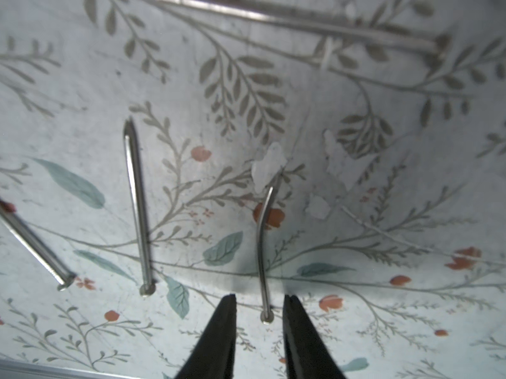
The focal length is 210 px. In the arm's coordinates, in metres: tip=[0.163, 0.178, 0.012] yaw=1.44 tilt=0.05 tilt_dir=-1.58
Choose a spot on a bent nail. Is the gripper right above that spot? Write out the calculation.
Bent nail: pixel (261, 249)
Spot straight below the gripper: (264, 290)
Gap right in the picture ≈ -0.002 m
Gap up in the picture ≈ 0.024 m
Picture right, in the arm's axes = (cos(yaw), sin(yaw)) = (cos(1.44), sin(1.44)) = (0.130, 0.991)
Picture up, in the arm's axes = (-sin(yaw), cos(yaw)) = (-0.991, 0.130)
Move = gap right * picture right + gap up * picture up = -0.002 * (0.130, 0.991) + 0.024 * (-0.991, 0.130) = (-0.024, 0.001) m
New position = tip + move = (0.163, 0.178) + (-0.024, 0.001) = (0.139, 0.179) m
Length of the move = sqrt((-0.024)^2 + 0.001^2) = 0.024 m
Lined up (within 0.02 m)? 0.024 >= 0.02, so no
